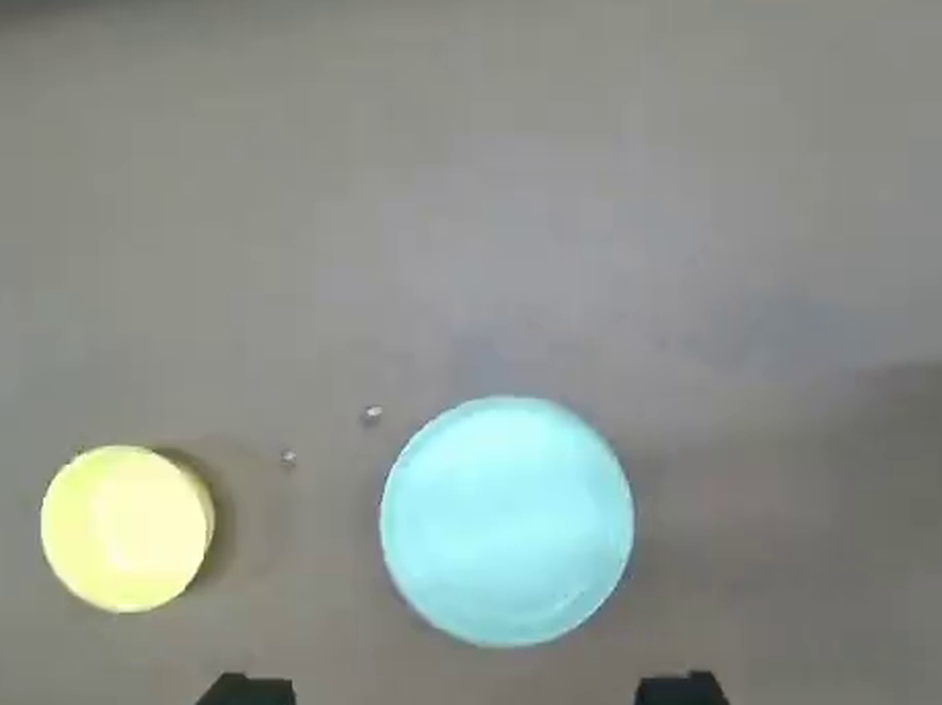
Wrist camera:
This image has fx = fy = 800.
Taking the small yellow dish at (124, 529) as the fixed target, in which direction, right or left, must the pale aqua IKEA plate at (504, 521) travel within the frame?
left
width of the small yellow dish at (124, 529) more than 250 millimeters? Yes or no?
no
